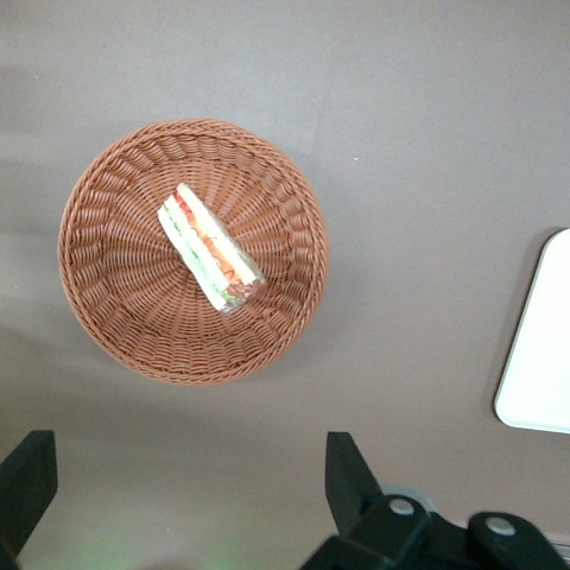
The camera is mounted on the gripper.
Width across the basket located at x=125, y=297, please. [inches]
about 11.4 in
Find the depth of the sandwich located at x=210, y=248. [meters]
about 0.453 m
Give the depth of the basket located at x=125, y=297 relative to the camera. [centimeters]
about 55.3 cm
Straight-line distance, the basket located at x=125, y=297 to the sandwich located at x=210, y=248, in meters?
about 0.154 m
